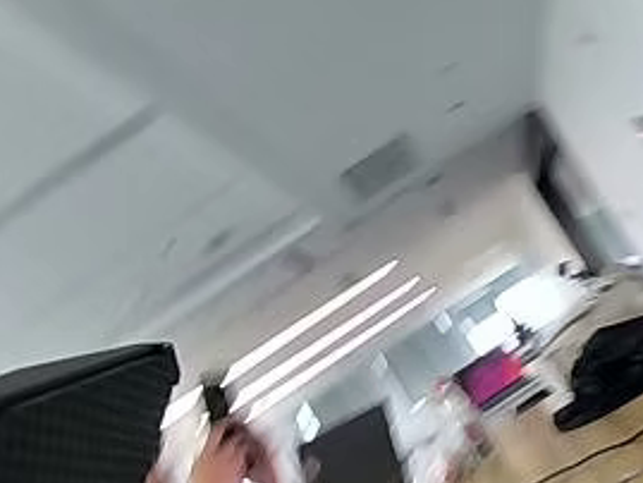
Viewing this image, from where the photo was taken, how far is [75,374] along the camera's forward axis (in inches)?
3.22

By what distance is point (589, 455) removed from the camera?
888 millimetres

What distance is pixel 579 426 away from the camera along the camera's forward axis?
3.734 feet

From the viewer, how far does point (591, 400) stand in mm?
1230
